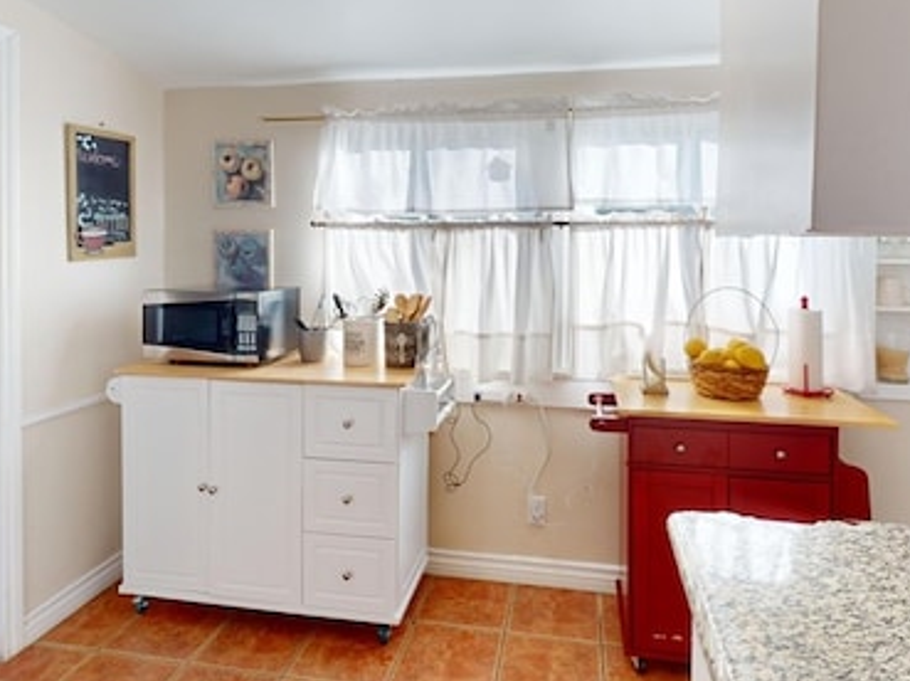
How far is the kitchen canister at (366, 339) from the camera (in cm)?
236.7
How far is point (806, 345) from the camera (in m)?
2.158
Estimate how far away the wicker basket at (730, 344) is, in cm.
205.7
